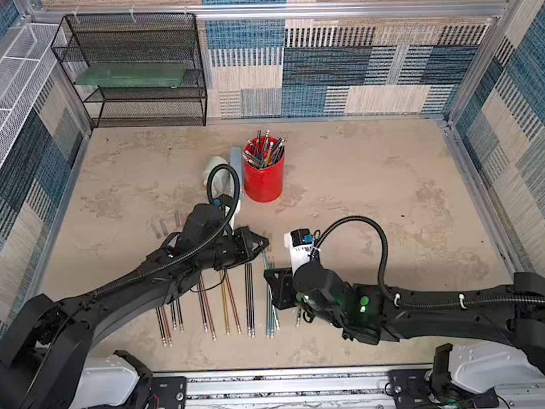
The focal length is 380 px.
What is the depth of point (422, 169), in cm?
111.2
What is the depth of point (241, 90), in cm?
118.8
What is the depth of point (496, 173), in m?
1.061
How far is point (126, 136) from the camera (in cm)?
120.1
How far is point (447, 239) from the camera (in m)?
0.967
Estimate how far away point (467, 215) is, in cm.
101.3
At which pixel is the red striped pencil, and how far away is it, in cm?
(167, 330), 83.1 cm
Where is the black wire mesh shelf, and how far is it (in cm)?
(128, 71), 99.4 cm
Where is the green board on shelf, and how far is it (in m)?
(97, 75), 1.001 m
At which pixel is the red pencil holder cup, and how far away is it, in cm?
(263, 156), 96.4 cm
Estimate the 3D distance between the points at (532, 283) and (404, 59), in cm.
78.8
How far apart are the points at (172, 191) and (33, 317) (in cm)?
62.6
